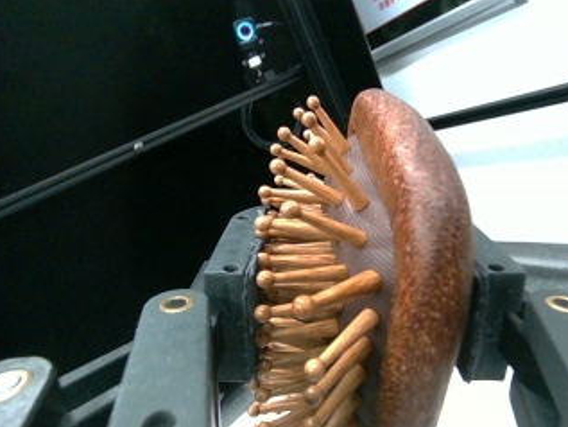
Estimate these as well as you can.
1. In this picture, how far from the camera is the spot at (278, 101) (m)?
1.462 meters.
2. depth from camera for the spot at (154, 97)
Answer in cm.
124.0 centimeters.
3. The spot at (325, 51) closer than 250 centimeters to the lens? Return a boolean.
True
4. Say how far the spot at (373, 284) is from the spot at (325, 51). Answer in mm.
1428 millimeters.
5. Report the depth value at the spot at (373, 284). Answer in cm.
7.9 centimeters.
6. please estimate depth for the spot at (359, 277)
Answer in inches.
3.2 inches.
